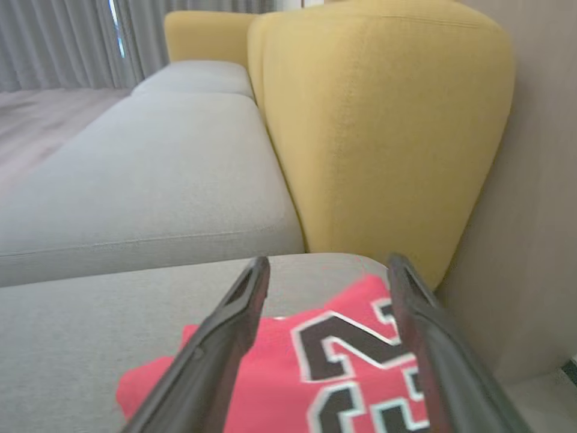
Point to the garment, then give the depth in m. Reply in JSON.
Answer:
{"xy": [276, 385], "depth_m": 0.195}

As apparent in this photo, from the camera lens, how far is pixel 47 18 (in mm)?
2858

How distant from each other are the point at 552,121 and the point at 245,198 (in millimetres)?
497

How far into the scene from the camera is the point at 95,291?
348mm

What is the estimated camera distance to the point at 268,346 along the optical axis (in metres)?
0.225

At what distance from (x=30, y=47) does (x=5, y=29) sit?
0.218 meters

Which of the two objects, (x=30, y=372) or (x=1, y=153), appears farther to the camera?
(x=1, y=153)

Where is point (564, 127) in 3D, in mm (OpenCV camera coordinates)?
(366, -121, 353)

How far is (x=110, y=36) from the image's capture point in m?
2.990

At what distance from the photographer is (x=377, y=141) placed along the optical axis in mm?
406

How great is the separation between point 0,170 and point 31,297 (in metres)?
1.627

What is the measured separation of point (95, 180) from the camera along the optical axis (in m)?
0.597

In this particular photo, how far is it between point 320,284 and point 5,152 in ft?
6.862

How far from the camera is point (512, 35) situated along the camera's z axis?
0.425m

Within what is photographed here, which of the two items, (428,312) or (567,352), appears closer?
(428,312)

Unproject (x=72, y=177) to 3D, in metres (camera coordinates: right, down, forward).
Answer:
(-0.410, -0.074, 0.613)

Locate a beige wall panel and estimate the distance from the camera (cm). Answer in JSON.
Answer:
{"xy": [570, 181], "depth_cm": 34.7}

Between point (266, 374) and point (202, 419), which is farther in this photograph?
point (266, 374)

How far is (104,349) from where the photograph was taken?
0.892ft
